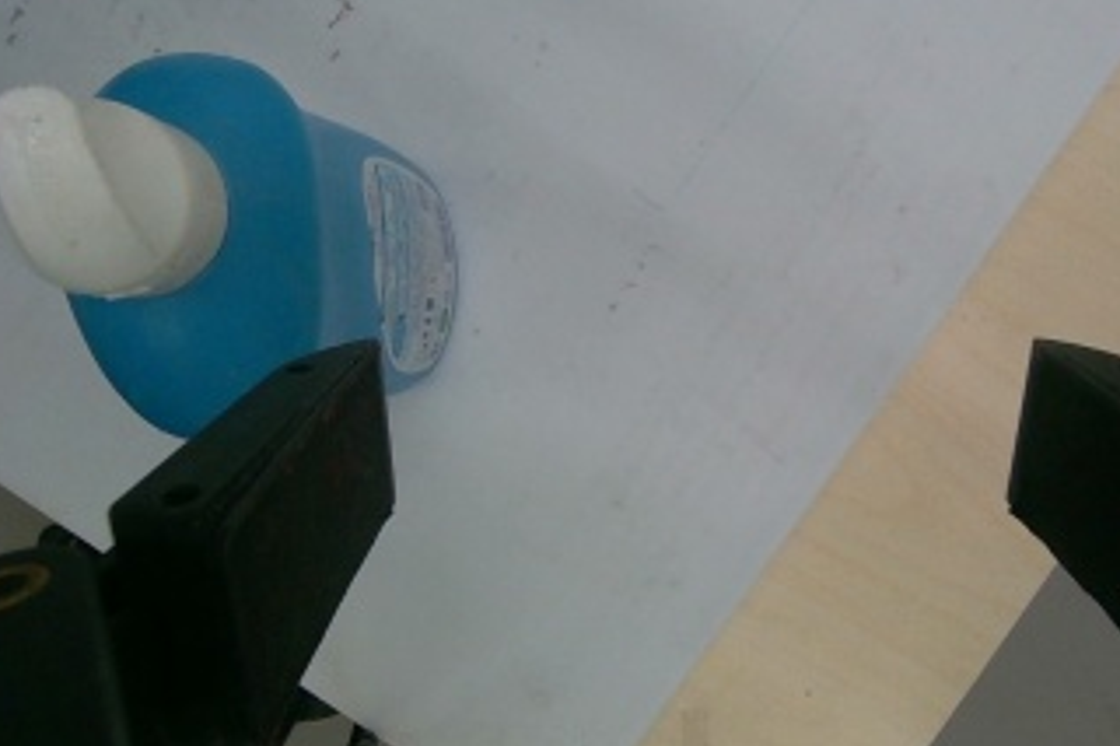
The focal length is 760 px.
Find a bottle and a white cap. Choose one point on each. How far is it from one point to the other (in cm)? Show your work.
Bottle: at (232, 229), depth ≈ 14.4 cm
White cap: at (110, 187), depth ≈ 11.9 cm
Gap in the image plane ≈ 0.8 cm
Depth gap = 14.4 − 11.9 = 2.5 cm
Straight-line distance = √(gap in the image plane² + depth gap²) = √(0.8² + 2.5²) = 2.6 cm
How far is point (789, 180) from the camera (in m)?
0.32
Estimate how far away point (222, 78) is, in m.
0.15
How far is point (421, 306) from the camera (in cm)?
26.1
